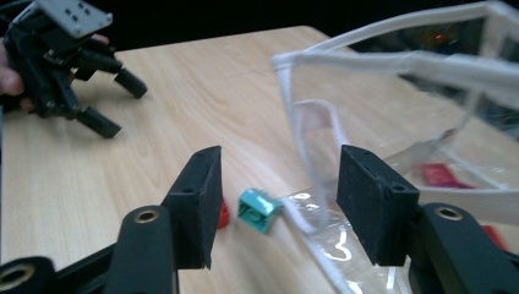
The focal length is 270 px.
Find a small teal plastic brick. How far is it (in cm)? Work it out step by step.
Pixel: (261, 208)
Opposite edges: (240, 195), (274, 219)
Size in the image = √((274 - 240)² + (219 - 195)²) = 42 px
True size ≈ 3.7 cm
Depth = focal length · true size / size in the image = 270 · 3.7 / 42 = 23.8 cm
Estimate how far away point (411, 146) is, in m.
0.350
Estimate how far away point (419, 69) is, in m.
0.131
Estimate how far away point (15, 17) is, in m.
0.256
